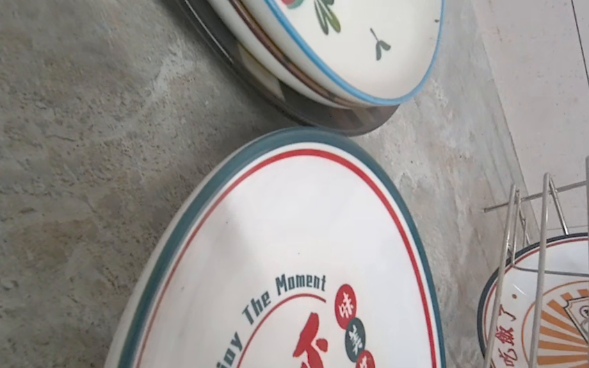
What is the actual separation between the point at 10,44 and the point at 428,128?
0.287 m

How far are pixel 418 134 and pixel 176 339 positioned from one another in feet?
0.818

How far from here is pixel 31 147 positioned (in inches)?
4.63

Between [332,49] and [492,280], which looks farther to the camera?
[492,280]

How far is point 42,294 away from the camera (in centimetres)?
11.4

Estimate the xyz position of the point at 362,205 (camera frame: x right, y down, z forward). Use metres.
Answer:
(0.028, 0.010, 0.207)

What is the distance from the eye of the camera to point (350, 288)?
0.693 ft

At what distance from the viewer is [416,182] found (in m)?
0.318

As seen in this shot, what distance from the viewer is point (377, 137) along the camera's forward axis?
0.283m

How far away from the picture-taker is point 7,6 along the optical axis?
0.389 feet

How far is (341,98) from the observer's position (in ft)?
0.598

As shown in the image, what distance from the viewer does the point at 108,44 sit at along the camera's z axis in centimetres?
14.2

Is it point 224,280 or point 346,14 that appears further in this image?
point 346,14

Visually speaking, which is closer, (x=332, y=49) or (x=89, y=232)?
(x=89, y=232)

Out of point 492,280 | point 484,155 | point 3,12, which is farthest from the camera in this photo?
point 484,155

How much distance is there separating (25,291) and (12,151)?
0.034 metres

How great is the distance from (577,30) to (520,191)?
0.157m

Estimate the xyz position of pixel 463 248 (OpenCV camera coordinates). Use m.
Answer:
(0.128, 0.049, 0.374)

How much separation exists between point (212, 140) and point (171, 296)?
67 mm

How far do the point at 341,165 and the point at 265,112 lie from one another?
40mm

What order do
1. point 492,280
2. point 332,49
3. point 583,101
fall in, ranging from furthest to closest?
point 583,101
point 492,280
point 332,49

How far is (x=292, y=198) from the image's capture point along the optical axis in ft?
0.567

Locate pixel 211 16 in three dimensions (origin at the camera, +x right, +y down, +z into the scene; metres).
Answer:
(-0.026, -0.047, 0.142)
